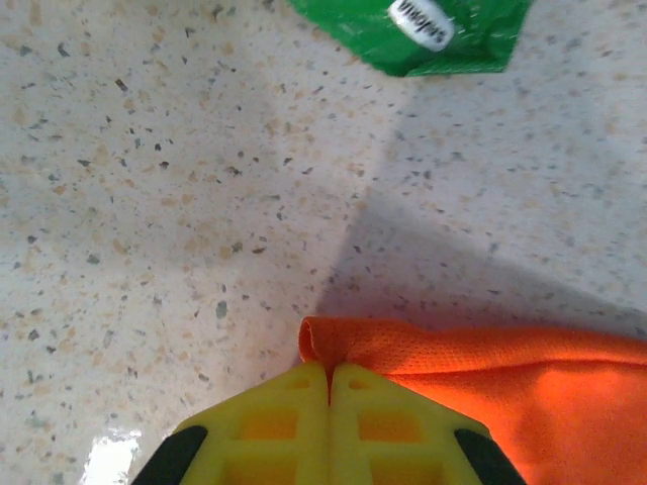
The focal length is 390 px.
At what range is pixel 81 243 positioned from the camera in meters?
0.11

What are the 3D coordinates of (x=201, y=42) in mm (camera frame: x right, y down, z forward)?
(-33, -55, 107)

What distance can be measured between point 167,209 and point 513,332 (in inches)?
4.75

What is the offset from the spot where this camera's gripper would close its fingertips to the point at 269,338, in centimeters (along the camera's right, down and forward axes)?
(-1.8, -0.3, 3.2)

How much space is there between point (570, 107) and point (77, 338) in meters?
0.18

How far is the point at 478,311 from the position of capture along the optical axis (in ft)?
0.47

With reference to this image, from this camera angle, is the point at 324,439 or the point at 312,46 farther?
the point at 312,46

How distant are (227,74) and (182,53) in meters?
0.01

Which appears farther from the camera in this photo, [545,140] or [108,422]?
[545,140]

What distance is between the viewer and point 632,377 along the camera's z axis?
15.1cm

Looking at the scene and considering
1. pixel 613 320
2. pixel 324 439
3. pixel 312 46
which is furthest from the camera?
pixel 613 320

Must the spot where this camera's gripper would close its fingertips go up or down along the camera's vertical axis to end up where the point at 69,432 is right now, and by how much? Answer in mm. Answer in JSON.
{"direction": "down", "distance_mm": 22}

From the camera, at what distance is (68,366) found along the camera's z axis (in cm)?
11.2

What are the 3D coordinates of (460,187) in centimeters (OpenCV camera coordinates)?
(4.6, -1.8, 13.2)

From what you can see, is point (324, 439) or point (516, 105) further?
point (516, 105)

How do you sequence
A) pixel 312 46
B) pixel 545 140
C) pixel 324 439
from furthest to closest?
pixel 545 140 → pixel 312 46 → pixel 324 439

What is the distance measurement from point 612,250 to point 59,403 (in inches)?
7.82

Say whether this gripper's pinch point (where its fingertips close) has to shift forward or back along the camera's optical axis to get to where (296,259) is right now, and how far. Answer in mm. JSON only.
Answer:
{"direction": "forward", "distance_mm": 30}

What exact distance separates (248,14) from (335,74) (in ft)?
0.10

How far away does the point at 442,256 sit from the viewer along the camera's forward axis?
13.5 centimetres

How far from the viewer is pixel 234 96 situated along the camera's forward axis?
111 mm

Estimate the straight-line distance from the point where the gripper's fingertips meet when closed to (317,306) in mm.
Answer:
37

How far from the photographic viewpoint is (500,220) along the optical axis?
0.453 ft

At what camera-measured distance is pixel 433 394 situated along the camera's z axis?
0.418 ft

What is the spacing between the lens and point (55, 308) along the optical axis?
109 mm

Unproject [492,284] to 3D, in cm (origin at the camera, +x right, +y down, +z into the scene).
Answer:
(6.1, 1.5, 14.1)
